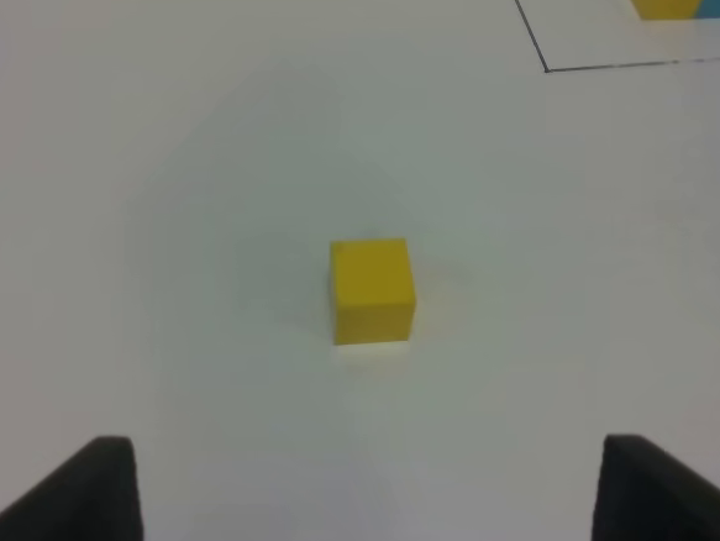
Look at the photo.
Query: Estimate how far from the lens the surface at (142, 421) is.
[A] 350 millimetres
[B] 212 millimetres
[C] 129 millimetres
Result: [A]
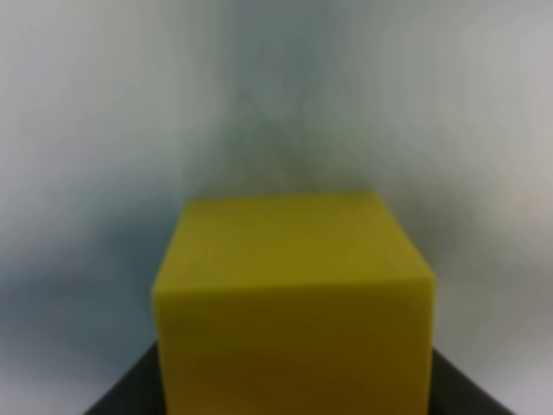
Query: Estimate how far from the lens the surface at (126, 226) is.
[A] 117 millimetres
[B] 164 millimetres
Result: [A]
